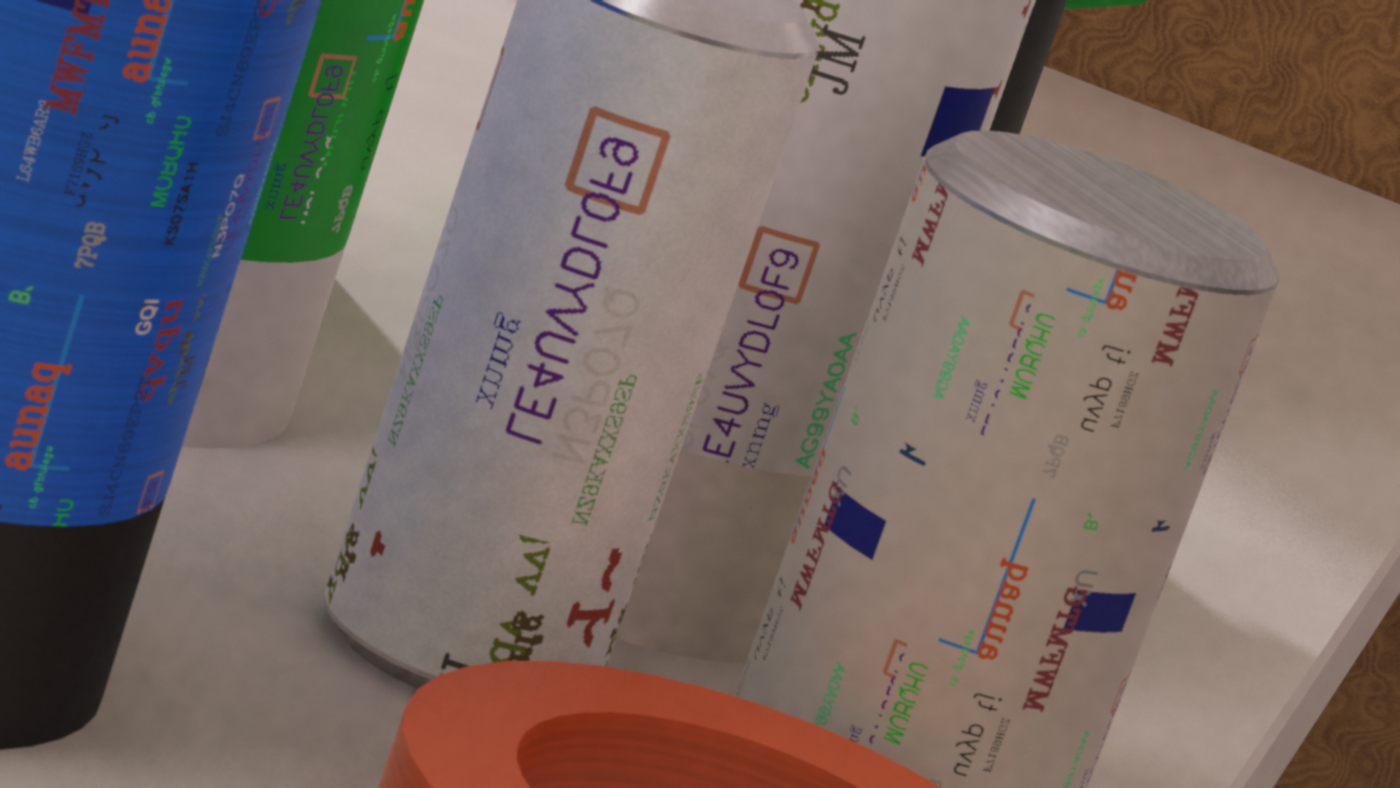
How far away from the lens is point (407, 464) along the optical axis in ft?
2.787

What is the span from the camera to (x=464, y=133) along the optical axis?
1.245 meters

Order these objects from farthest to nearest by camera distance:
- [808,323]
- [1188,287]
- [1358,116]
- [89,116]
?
[1358,116] > [808,323] > [1188,287] > [89,116]

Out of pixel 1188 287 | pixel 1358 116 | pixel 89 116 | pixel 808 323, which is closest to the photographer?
pixel 89 116

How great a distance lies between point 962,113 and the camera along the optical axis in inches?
35.45

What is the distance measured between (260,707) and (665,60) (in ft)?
0.430

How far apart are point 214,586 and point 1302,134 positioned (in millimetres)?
753

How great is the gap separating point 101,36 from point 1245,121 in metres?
0.881

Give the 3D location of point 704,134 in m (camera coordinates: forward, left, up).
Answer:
(0.825, -0.001, 0.045)

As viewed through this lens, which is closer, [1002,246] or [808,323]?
[1002,246]

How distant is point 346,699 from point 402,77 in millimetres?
461

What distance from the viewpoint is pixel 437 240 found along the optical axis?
3.740 ft

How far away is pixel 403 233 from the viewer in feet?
3.728

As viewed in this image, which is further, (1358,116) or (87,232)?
(1358,116)

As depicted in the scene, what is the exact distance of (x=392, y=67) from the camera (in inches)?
37.02

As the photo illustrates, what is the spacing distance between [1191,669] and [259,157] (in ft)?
1.059

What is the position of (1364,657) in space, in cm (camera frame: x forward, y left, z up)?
(158.6, -22.0, -8.7)

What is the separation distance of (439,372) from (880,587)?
0.086 metres

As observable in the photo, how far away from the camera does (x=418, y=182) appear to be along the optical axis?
118.4cm

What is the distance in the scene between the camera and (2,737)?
770 mm

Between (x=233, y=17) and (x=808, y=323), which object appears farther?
(x=808, y=323)

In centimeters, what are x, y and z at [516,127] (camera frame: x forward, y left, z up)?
(83.2, 3.2, 4.6)

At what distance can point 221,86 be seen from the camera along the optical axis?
0.742m
